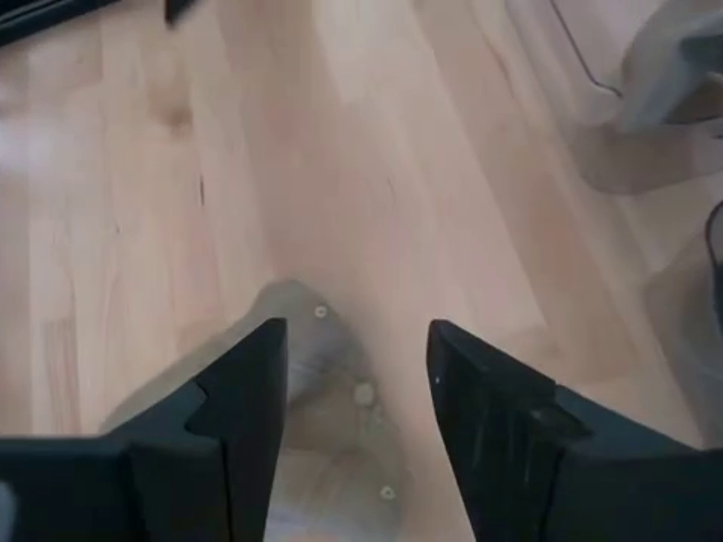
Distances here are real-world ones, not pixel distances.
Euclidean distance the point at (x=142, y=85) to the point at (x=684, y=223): 507 millimetres
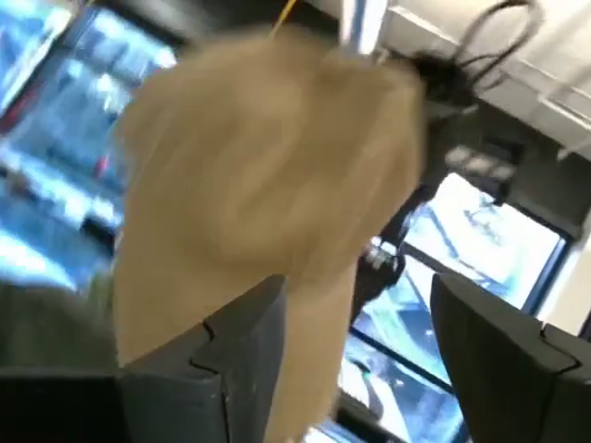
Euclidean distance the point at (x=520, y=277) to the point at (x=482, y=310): 3436 millimetres
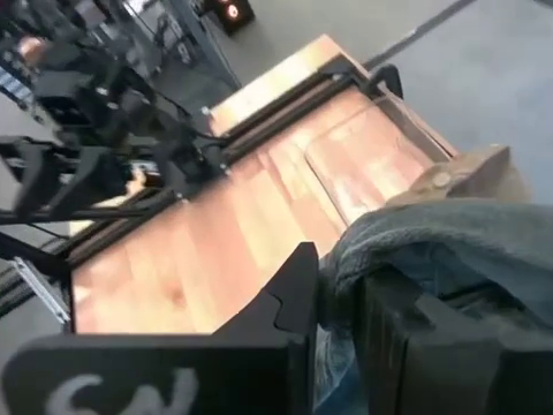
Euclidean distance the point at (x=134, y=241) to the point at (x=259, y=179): 295 millimetres
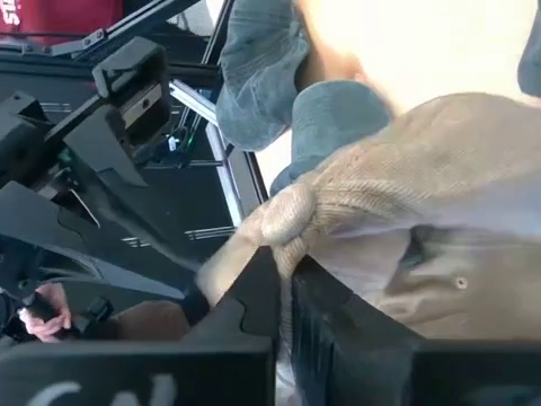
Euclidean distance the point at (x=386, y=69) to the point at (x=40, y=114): 277 millimetres
